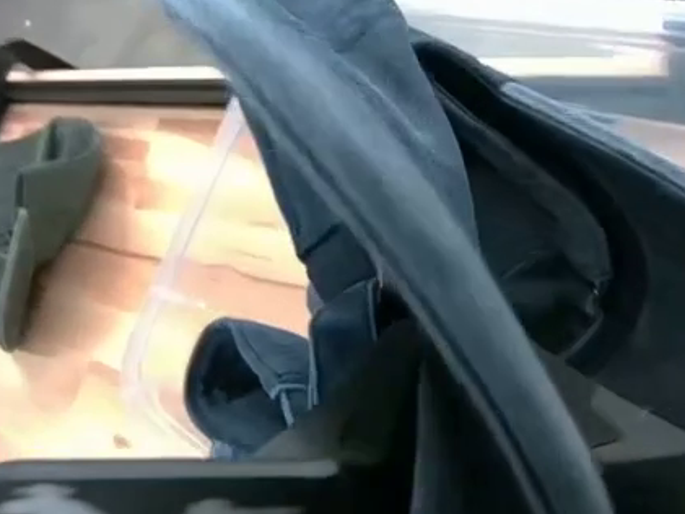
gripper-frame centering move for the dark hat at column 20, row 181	left by 12.4 inches; down by 1.4 inches
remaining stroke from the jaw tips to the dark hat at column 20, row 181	12.3 inches
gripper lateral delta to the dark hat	left by 12.4 inches
